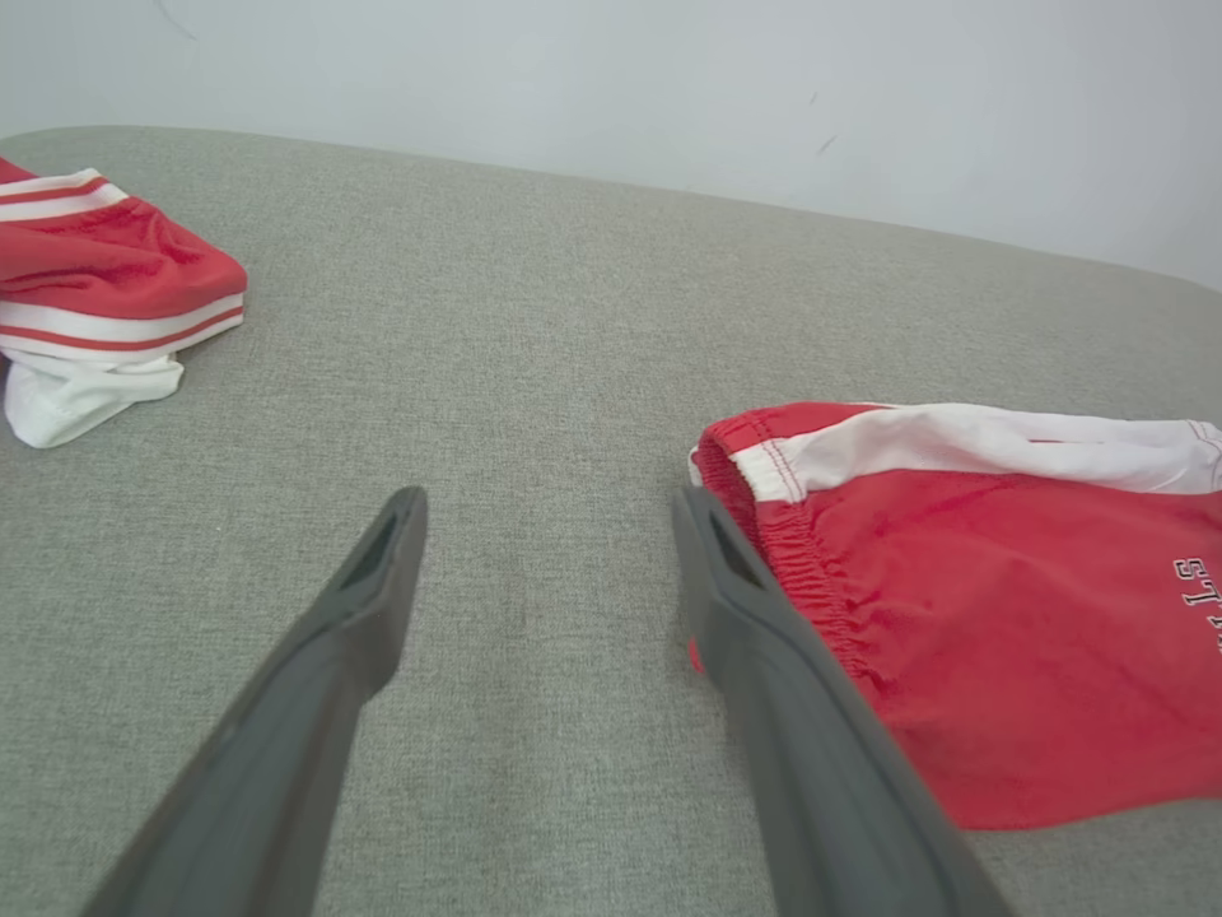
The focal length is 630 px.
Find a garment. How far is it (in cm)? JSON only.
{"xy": [1101, 666], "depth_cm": 19.7}
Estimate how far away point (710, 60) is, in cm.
52.1
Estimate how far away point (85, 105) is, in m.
0.51
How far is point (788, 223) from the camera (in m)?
0.42
